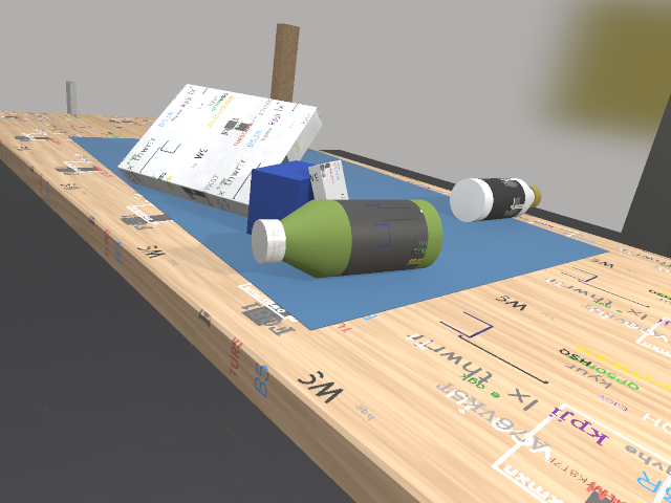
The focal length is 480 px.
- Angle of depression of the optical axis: 20°
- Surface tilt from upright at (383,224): 38°
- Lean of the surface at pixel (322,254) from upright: 3°
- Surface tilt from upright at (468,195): 0°
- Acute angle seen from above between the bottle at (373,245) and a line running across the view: 29°
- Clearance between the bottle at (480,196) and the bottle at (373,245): 17 cm
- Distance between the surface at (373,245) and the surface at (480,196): 26 cm
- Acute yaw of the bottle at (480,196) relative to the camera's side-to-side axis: 36°
